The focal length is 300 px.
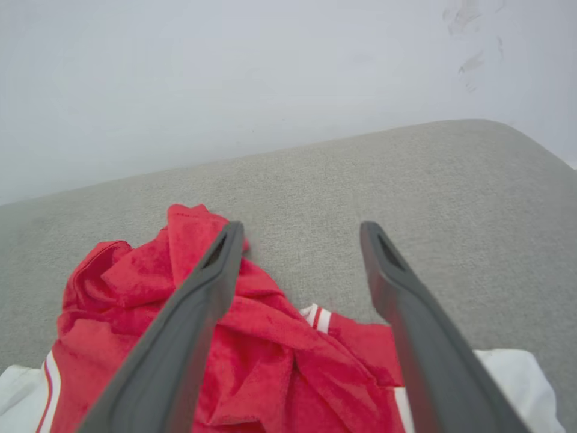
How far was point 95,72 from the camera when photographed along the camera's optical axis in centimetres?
53.2

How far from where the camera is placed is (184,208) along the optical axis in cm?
31.4

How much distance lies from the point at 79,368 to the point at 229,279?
20.6cm

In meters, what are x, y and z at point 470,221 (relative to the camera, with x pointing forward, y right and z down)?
(0.270, 0.172, 0.004)

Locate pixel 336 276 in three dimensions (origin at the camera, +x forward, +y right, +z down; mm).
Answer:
(251, 41, 51)

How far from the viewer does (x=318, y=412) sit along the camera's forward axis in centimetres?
16.9

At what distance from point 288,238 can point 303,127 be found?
14.76 inches

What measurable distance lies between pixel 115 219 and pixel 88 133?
1.137 ft

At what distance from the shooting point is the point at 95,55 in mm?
512

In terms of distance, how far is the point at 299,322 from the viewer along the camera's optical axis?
0.189m

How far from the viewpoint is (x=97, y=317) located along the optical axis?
24.0 centimetres

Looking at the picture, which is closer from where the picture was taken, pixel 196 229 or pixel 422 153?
pixel 196 229

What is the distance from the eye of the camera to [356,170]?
0.358 metres

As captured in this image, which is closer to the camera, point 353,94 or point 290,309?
point 290,309

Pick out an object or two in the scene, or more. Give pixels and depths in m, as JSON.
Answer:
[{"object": "garment", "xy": [274, 355], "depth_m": 0.186}]

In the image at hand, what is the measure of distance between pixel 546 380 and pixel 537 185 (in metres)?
0.208

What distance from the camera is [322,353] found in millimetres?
178

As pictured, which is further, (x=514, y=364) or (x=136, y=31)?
(x=136, y=31)
